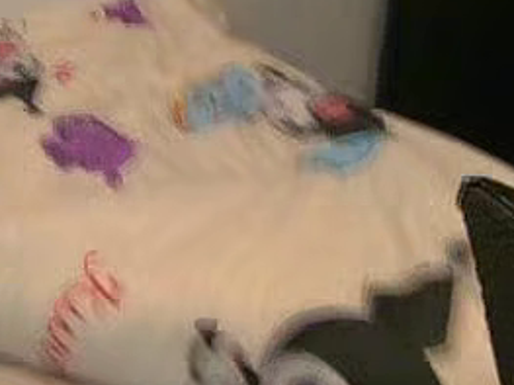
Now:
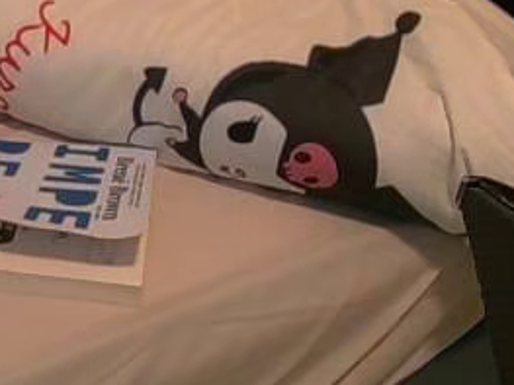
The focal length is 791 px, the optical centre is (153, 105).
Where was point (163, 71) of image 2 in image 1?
[214, 321]
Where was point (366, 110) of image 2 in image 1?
[429, 354]
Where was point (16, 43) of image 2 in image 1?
[66, 306]
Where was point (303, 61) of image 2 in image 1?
[358, 303]
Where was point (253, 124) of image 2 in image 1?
[313, 378]
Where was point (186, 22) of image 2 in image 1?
[234, 268]
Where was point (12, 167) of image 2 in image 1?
out of view
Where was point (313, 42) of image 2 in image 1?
[366, 278]
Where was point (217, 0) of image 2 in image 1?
[263, 239]
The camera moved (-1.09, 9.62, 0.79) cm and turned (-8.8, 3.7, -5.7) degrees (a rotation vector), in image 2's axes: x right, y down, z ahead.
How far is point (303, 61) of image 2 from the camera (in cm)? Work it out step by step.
Match in image 1: (358, 303)
Lens distortion: small
With the camera's turn undone = (358, 303) rotated by (8.8, -3.7, 5.7) degrees = (286, 192)
Disparity in y = 192 − 61 = 131 px
Pixels from centre = 192 − 105 = 87 px
Depth = (focal length × move down − pixels from centre × move ahead) / disparity = (791 × 9.62 − 87 × 0.79) / 131 = (7609.42 − 68.73) / 131 = 7540.69 / 131 = 57.6 cm
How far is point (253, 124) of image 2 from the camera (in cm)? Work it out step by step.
Match in image 1: (313, 378)
Lens distortion: small
With the camera's turn undone = (313, 378) rotated by (8.8, -3.7, 5.7) degrees = (235, 257)
Disparity in y = 257 − 124 = 133 px
Pixels from centre = 257 − 105 = 152 px
Depth = (focal length × move down − pixels from centre × move ahead) / disparity = (791 × 9.62 − 152 × 0.79) / 133 = (7609.42 − 120.08) / 133 = 7489.34 / 133 = 56.3 cm
